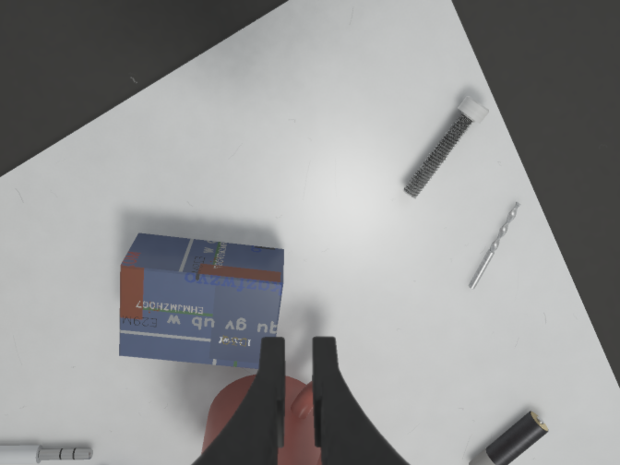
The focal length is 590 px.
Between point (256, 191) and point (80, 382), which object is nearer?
point (256, 191)

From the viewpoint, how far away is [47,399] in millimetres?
331

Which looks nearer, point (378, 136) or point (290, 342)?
point (378, 136)

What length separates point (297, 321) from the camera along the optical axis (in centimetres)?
31.5

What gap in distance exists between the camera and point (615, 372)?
33.8 centimetres

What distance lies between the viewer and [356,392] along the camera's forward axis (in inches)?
13.21

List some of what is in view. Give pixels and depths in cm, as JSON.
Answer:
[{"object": "box", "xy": [198, 300], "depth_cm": 26.6}, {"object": "bolt", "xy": [447, 145], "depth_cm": 26.8}, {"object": "battery", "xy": [508, 446], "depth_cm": 34.0}, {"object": "plug", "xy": [27, 454], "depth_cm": 33.5}]

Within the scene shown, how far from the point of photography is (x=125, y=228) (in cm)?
28.9

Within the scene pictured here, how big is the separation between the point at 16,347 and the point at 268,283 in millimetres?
154

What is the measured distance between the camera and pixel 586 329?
1.060ft

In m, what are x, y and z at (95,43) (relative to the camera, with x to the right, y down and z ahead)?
(-0.094, -0.082, 0.255)

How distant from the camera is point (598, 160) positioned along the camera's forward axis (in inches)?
11.22

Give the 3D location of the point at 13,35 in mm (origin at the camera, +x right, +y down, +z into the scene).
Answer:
(-128, -85, 252)

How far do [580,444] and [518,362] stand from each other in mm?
77

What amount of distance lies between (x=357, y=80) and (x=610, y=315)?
0.191 meters

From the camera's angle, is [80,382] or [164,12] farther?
[80,382]

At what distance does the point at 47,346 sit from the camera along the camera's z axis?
12.44 inches

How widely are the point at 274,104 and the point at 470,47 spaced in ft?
0.297
